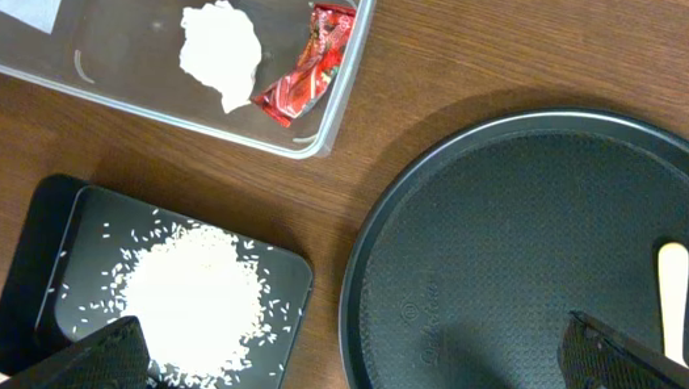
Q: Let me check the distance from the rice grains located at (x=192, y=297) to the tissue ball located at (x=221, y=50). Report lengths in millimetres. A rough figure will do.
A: Roughly 231 mm
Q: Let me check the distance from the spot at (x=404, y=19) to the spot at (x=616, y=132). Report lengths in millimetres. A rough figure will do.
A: Roughly 211 mm
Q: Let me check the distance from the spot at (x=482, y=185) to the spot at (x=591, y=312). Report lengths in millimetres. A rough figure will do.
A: Roughly 140 mm
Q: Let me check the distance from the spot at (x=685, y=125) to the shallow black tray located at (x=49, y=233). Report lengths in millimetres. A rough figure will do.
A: Roughly 591 mm
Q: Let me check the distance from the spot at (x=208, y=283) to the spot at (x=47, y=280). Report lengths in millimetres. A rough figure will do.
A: Roughly 165 mm
